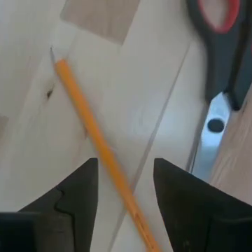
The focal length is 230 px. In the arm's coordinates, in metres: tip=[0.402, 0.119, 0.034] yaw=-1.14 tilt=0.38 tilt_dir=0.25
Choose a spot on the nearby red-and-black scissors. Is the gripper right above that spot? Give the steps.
Nearby red-and-black scissors: at (234, 52)
Where the gripper would land: (115, 155)
Gap right in the image ≈ 0.080 m
Gap up in the image ≈ 0.070 m
Image right, in the arm's axes = (cos(yaw), sin(yaw)) = (cos(-1.14), sin(-1.14)) = (0.418, -0.909)
Image up, in the arm's axes = (-sin(yaw), cos(yaw)) = (0.909, 0.418)
Move = gap right × image right + gap up × image up = 0.080 × (0.418, -0.909) + 0.070 × (0.909, 0.418) = (0.097, -0.043) m
Target = tip + move = (0.402, 0.119) + (0.097, -0.043) = (0.499, 0.076) m
Length of the move = √(0.097² + (-0.043)²) = 0.106 m
Lined up (within 0.02 m)? 0.106 ≥ 0.02, so no
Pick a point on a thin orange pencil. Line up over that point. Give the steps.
Thin orange pencil: at (101, 151)
Where the gripper would land: (115, 155)
Gap right in the image ≈ -0.010 m
Gap up in the image ≈ 0.002 m
Image right, in the arm's axes = (cos(yaw), sin(yaw)) = (cos(-1.14), sin(-1.14)) = (0.418, -0.909)
Image up, in the arm's axes = (-sin(yaw), cos(yaw)) = (0.909, 0.418)
Move = gap right × image right + gap up × image up = -0.010 × (0.418, -0.909) + 0.002 × (0.909, 0.418) = (-0.002, 0.010) m
Target = tip + move = (0.402, 0.119) + (-0.002, 0.010) = (0.400, 0.129) m
Length of the move = √((-0.002)² + 0.010²) = 0.010 m
Lined up before moving (within 0.02 m)? 0.010 < 0.02, so yes
